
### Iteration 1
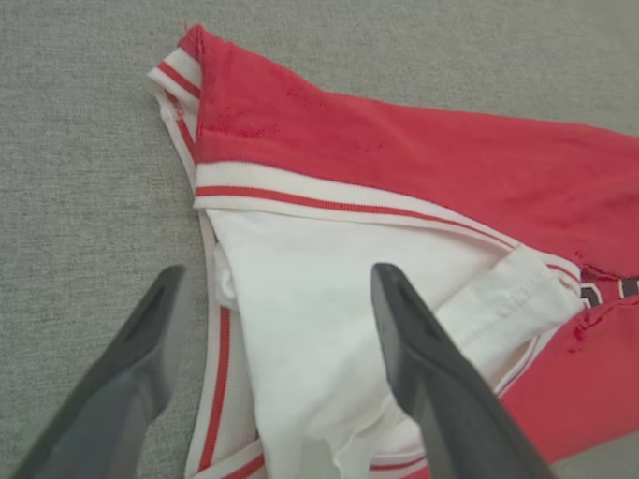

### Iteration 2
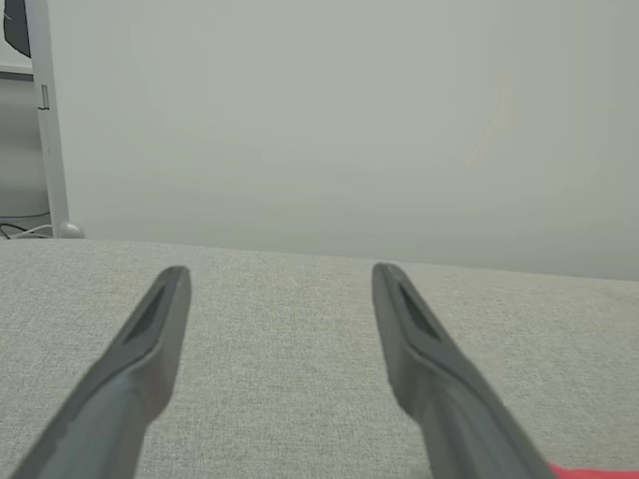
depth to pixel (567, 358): 36.4 centimeters
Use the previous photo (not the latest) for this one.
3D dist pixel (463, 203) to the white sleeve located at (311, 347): 10.3 centimeters
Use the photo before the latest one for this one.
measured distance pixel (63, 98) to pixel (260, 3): 10.6 centimeters
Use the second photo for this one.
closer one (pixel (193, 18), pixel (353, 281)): pixel (353, 281)
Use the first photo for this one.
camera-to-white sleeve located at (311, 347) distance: 15.6 centimeters
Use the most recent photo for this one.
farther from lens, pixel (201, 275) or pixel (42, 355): pixel (201, 275)
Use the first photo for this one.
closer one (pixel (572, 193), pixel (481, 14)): pixel (572, 193)
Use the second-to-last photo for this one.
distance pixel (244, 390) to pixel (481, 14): 27.1 centimeters
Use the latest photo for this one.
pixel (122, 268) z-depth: 37.2 centimeters
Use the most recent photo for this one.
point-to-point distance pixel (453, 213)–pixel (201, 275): 39.1 centimeters
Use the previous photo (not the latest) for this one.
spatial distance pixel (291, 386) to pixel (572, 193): 18.7 centimeters
